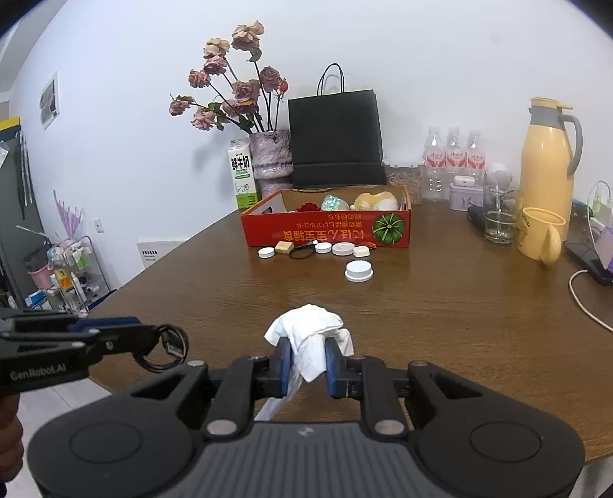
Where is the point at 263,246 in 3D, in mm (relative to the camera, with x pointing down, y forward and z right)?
(-62, 584, -90)

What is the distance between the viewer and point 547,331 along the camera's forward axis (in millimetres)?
254

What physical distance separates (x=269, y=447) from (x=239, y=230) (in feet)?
2.29

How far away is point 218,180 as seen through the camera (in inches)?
40.22

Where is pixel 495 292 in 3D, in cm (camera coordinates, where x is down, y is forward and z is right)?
(2.3, 34.3, 26.8)

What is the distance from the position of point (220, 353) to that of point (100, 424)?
27.7cm

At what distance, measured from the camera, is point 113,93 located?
94.0cm

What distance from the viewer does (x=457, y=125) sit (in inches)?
26.14

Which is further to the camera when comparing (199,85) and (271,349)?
(199,85)

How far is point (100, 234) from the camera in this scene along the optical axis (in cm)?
144.7

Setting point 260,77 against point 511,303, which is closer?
point 511,303

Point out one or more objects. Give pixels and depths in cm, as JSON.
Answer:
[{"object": "crumpled white tissue", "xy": [310, 337], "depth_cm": 13.6}, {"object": "storage rack", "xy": [72, 268], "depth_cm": 137.4}]

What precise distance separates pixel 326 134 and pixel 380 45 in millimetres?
346

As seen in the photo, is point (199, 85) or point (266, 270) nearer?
point (266, 270)

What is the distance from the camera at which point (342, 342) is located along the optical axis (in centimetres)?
14.3

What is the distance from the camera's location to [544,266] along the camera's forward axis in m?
0.38

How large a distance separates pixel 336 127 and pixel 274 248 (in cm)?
39.5

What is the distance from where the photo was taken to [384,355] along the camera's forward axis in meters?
0.28
